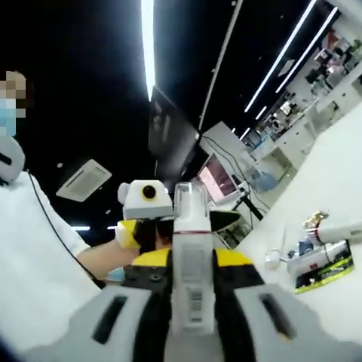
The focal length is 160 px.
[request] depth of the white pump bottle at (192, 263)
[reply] About 0.10 m.
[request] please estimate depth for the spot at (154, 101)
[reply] About 0.70 m.
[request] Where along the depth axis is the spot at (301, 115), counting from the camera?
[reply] About 3.50 m.
